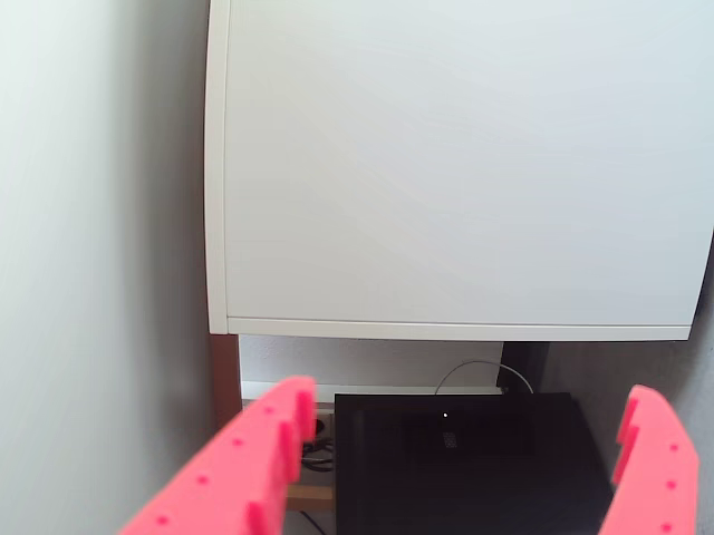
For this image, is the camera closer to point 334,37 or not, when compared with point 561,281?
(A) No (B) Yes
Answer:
(B)
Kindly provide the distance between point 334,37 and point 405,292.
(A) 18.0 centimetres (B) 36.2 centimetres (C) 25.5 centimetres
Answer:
(A)
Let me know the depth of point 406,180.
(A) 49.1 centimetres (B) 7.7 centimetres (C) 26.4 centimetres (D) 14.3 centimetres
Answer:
(A)
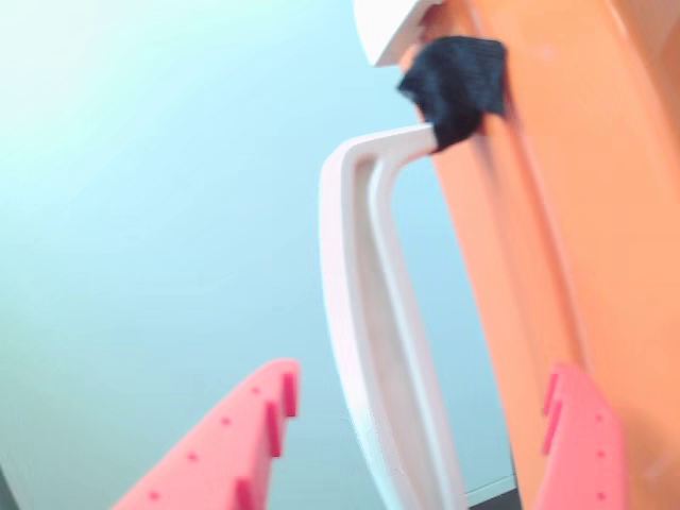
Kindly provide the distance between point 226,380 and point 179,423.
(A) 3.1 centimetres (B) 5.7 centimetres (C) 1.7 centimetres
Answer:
(B)
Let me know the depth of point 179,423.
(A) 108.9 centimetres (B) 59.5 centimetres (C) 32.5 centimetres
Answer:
(B)
